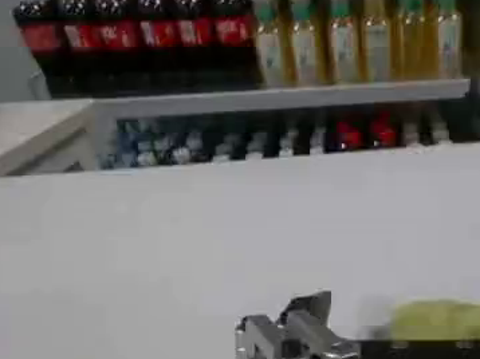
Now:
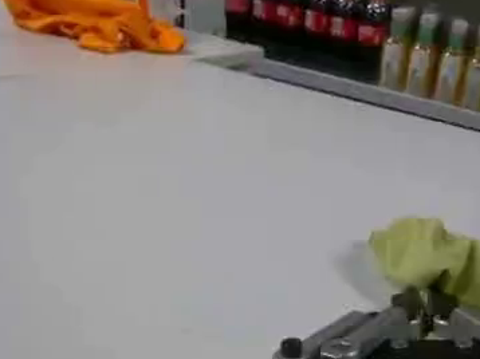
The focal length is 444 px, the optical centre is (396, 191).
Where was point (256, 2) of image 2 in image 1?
[69, 29]
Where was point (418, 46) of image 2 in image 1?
[297, 26]
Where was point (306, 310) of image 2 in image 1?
out of view
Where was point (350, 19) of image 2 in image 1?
[201, 18]
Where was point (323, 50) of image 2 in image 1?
[182, 65]
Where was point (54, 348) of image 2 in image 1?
out of view
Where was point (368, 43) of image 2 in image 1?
[234, 41]
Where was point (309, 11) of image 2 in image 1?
[144, 22]
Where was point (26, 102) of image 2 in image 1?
out of view
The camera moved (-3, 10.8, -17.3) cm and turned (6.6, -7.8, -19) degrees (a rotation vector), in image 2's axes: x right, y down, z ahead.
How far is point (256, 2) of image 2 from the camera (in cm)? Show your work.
Match in image 1: (69, 29)
Lens distortion: too large to triangulate
Depth by eye ≈ 111.1 cm
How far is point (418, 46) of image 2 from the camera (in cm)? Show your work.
Match in image 1: (297, 26)
Lens distortion: small
Corrected for the turn = (297, 26) rotated by (-6.6, 7.8, 19) degrees = (408, 71)
Shift in y = 71 - 46 = 25 px
Pixels from centre = 71 - 191 = -120 px
Depth = (focal length * move down - pixels from centre * move ahead) / shift = (444 * 10.8 - (-120) * (-17.3)) / 25 = (4795.2 - 2076) / 25 = 2719.2 / 25 = 108.8 cm
